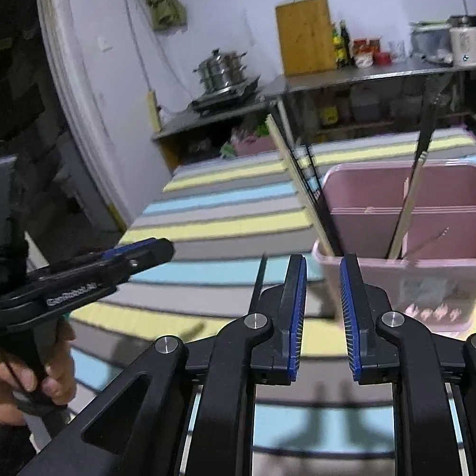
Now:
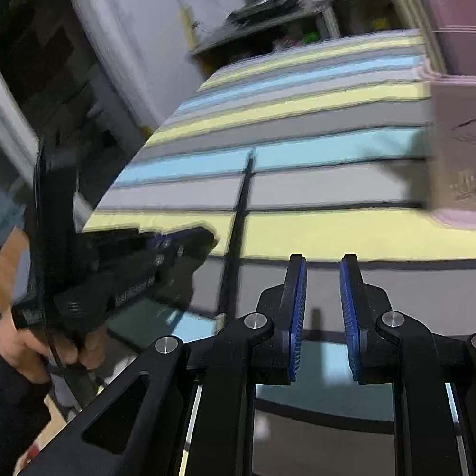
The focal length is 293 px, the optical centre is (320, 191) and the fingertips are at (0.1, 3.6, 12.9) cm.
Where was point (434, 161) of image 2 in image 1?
[331, 297]
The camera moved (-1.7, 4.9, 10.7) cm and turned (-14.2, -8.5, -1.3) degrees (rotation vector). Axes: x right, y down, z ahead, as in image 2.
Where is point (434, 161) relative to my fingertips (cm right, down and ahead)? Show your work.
Same point in image 1: (331, 297)
Lens distortion: too large to triangulate
Depth by eye ≈ 16.3 cm
Right of the camera ≈ 6.7 cm
Down from the camera ≈ -1.8 cm
From the fingertips = (right, down, depth) − fingertips = (6.7, -1.8, 16.3) − (0.1, 3.6, 12.9) = (6.6, -5.4, 3.4) cm
Between the fingers? no
